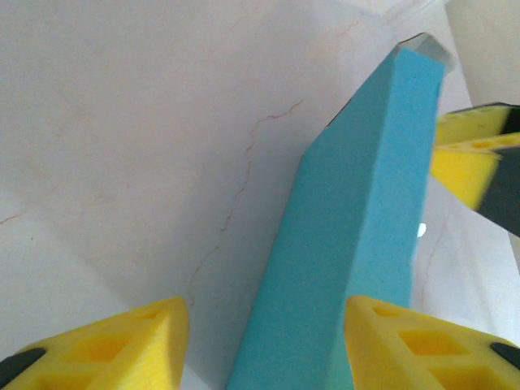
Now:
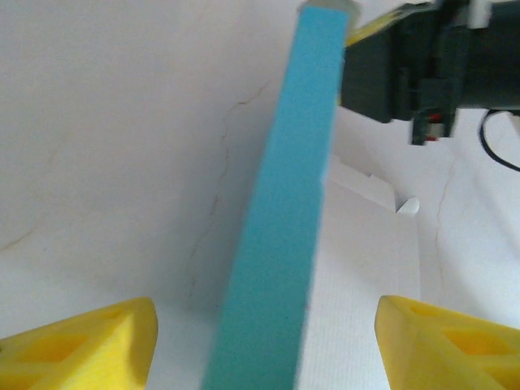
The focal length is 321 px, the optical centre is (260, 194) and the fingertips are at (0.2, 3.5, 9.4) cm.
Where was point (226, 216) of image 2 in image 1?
[237, 235]
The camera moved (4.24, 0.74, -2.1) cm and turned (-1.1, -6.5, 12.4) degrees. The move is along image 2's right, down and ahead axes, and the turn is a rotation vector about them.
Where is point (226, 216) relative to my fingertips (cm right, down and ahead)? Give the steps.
In image 1: (237, 235)
Lens distortion: small
With the camera's turn undone = (237, 235) rotated by (1.1, 6.5, -12.4) degrees = (282, 229)
Parallax in x = 282 − 226 = 56 px
Pixels from centre = 282 − 260 = 22 px
Depth = (focal length × move right − pixels from centre × move ahead) ÷ parallax = (321 × 4.24 − 22 × (-2.1)) ÷ 56 = (1361.04 − (-46.2)) ÷ 56 = 1407.24 ÷ 56 = 25.1 cm
Right of the camera = (x − centre x) × depth ÷ focal length = (226 − 260) × 25.1 ÷ 321 = -2.7 cm
Down from the camera = (y − centre y) × depth ÷ focal length = (216 − 194) × 25.1 ÷ 321 = 1.7 cm
Offset = (right, down, depth) − fingertips = (-2.7, 1.7, 25.1) − (0.2, 3.5, 9.4) = (-2.9, -1.8, 15.7) cm
Between the fingers? no
